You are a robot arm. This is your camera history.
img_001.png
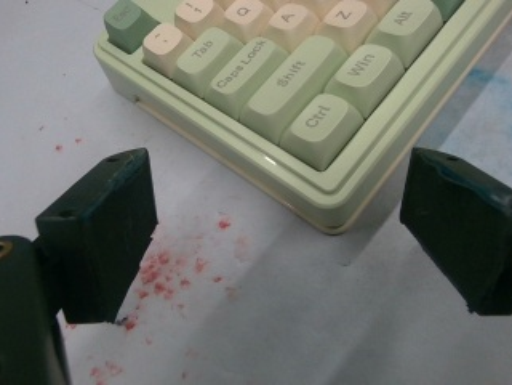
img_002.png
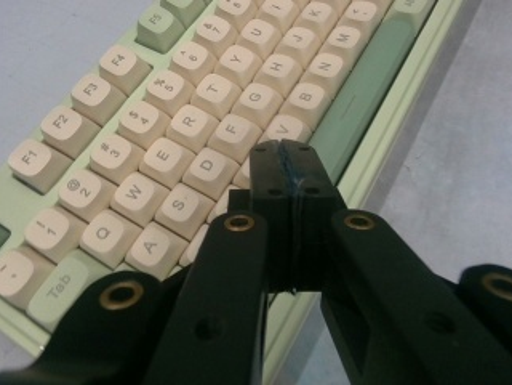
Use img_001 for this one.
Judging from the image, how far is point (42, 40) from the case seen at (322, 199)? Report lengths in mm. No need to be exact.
237
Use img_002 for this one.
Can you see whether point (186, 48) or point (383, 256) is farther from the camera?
point (186, 48)
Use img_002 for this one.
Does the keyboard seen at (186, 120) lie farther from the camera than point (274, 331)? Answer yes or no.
yes
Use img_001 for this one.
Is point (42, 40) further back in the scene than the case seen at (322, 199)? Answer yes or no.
yes
